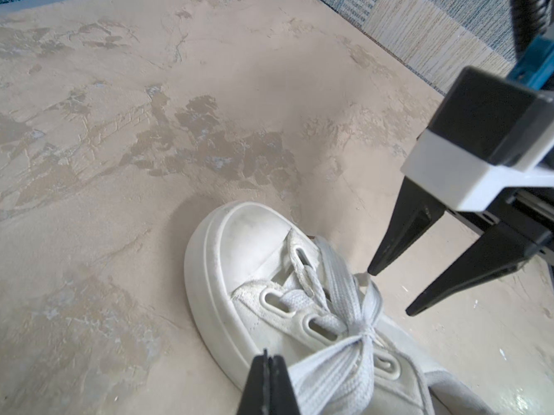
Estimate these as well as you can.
### The spot at pixel (138, 205) and the spot at pixel (272, 308): which is further from the camera? Reply in plain English.
Measured from the camera, the farther of the spot at pixel (138, 205) and the spot at pixel (272, 308) is the spot at pixel (138, 205).

### Depth reading at the spot at pixel (159, 260)? (in mm) Reply in plain English.
The distance between the lens and the spot at pixel (159, 260) is 204 mm.

### What is the depth value of the spot at pixel (416, 225)? (in mm) Reply in plain English.
In camera coordinates, the spot at pixel (416, 225) has a depth of 210 mm.

### What's the length of the vector from the spot at pixel (159, 260) to the spot at pixel (138, 205)? (in mm) Reply in plain English.
Between the spot at pixel (159, 260) and the spot at pixel (138, 205), the distance is 47 mm.

### Does the spot at pixel (206, 56) or the spot at pixel (329, 367) sit farther from the camera? Reply in plain English.
In this photo, of the spot at pixel (206, 56) and the spot at pixel (329, 367), the more distant one is the spot at pixel (206, 56).

### Give me the depth of the spot at pixel (247, 105). (in mm) Reply in plain English.
The camera is separated from the spot at pixel (247, 105) by 338 mm.

### The spot at pixel (416, 225) from the spot at pixel (206, 56), distance? (in mm) Reply in plain English.
A straight line from the spot at pixel (416, 225) to the spot at pixel (206, 56) would be 307 mm long.

